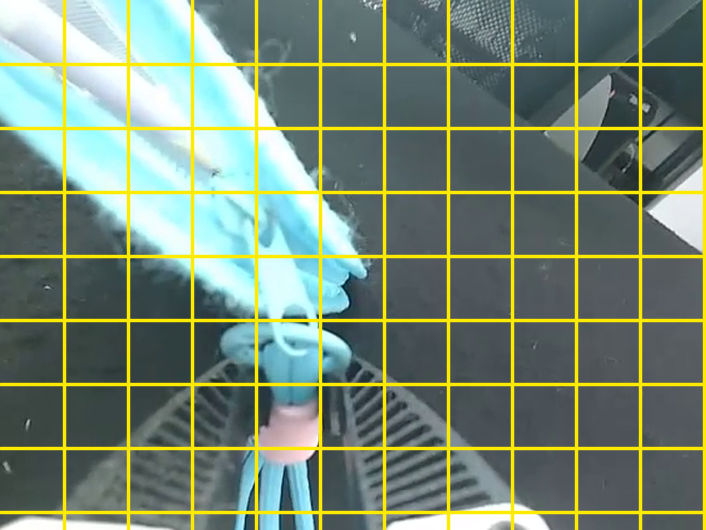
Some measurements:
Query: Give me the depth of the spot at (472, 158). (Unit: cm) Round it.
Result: ~38cm
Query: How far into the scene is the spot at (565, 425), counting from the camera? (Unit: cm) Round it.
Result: ~28cm
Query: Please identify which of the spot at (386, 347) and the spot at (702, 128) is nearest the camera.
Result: the spot at (386, 347)
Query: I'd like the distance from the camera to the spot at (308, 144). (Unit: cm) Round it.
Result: ~33cm
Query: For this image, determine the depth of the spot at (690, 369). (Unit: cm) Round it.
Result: ~34cm
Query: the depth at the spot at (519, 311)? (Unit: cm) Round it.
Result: ~31cm
